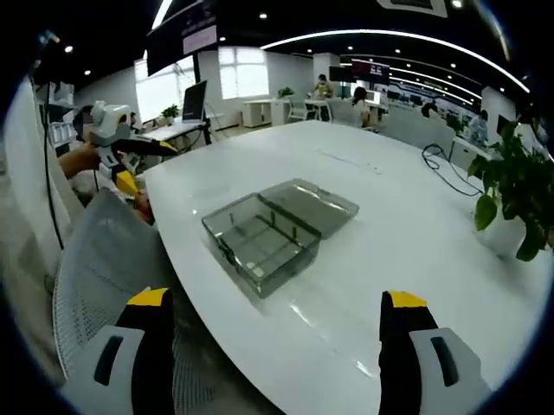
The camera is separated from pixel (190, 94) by 84.4cm.
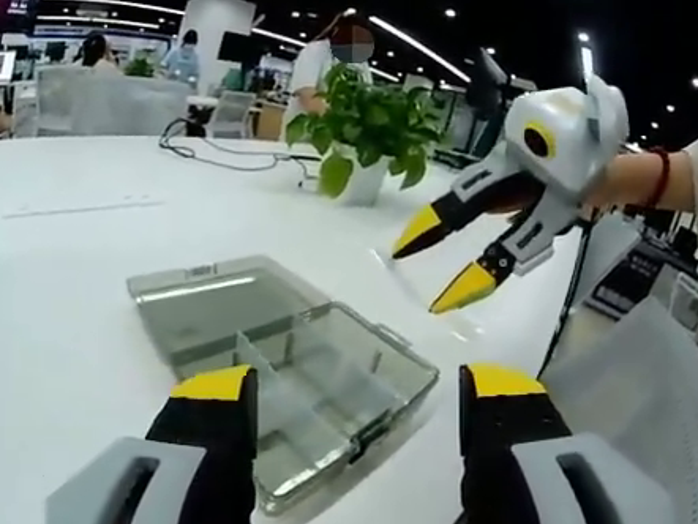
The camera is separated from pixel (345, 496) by 17.7cm.
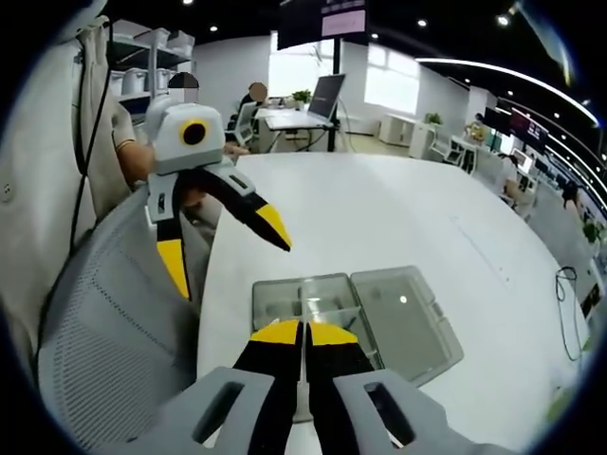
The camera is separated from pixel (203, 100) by 340.1cm.
